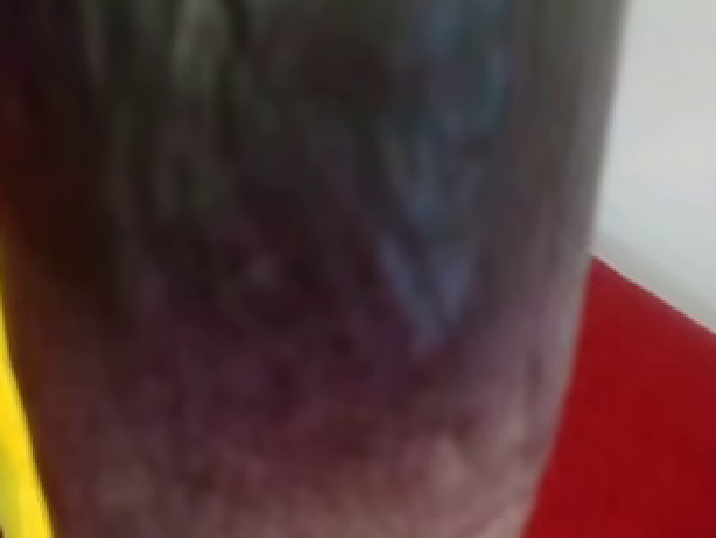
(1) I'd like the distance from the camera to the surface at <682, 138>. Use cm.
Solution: 46.2 cm.
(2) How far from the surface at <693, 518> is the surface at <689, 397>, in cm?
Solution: 4.2 cm.
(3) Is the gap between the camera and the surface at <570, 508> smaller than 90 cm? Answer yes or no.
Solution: Yes.
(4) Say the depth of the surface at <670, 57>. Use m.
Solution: 0.449 m.
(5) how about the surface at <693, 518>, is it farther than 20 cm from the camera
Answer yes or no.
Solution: Yes.
